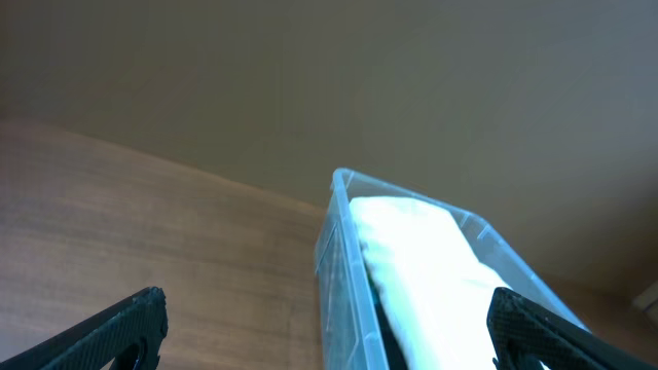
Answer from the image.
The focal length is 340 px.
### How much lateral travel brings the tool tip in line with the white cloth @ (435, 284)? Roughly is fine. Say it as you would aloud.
right eleven centimetres

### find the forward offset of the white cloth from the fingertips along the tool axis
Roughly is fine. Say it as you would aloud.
eighteen centimetres

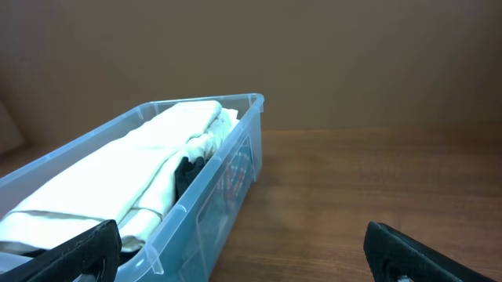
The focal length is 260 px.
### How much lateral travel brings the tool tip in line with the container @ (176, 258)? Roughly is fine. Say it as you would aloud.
left six centimetres

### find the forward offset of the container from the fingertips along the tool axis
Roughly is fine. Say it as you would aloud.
seven centimetres

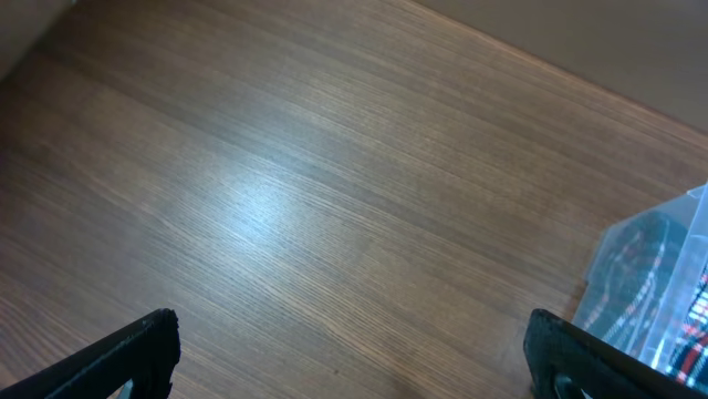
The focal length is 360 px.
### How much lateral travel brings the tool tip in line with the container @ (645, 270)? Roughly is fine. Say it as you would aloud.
right twenty-two centimetres

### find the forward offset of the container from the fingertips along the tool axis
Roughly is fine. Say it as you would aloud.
fifteen centimetres

